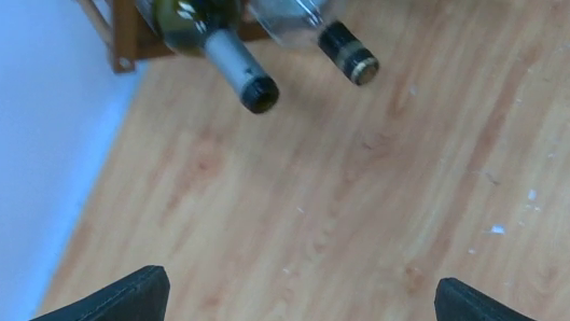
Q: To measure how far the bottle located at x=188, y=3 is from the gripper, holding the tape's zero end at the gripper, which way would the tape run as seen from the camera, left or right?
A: Left
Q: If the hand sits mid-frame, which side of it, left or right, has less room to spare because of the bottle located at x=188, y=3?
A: Left
